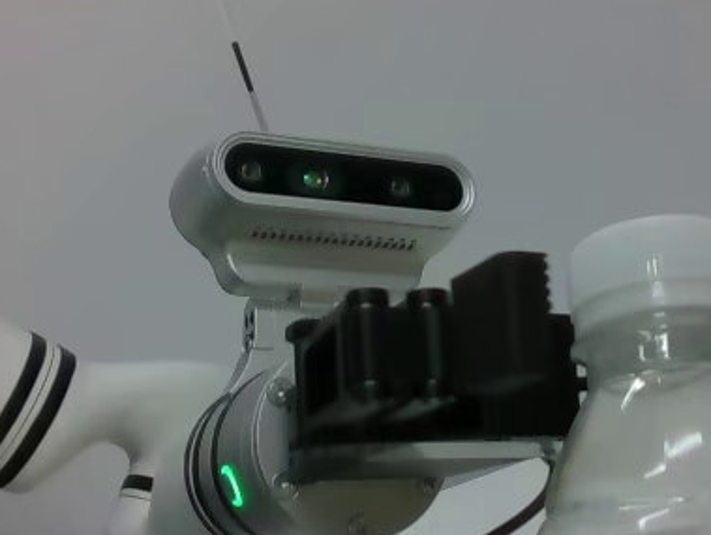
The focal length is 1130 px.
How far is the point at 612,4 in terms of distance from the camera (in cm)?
77.2

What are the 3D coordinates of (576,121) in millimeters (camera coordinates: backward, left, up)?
(-785, -154, 102)

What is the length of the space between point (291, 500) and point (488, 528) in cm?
44.8

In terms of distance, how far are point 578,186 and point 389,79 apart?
5.98 inches

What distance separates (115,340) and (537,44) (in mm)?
352

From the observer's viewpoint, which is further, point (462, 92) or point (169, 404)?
point (462, 92)

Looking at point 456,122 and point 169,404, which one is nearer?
point 169,404

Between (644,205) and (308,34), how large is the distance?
261 millimetres

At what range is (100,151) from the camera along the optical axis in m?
0.77

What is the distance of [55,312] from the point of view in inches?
31.00

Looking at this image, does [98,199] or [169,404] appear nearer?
[169,404]

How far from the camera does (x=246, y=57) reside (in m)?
0.77

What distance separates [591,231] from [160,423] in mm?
432

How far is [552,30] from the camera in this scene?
77.3 cm

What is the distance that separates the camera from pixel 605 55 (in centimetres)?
77.8

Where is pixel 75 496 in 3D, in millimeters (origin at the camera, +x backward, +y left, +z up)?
(-805, 194, -160)

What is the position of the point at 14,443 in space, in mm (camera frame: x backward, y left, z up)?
(-437, 128, -67)

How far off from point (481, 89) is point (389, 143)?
73mm

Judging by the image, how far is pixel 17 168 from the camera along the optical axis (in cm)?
77.2

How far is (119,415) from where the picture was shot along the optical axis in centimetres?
45.2

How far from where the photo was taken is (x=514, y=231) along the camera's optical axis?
0.80m
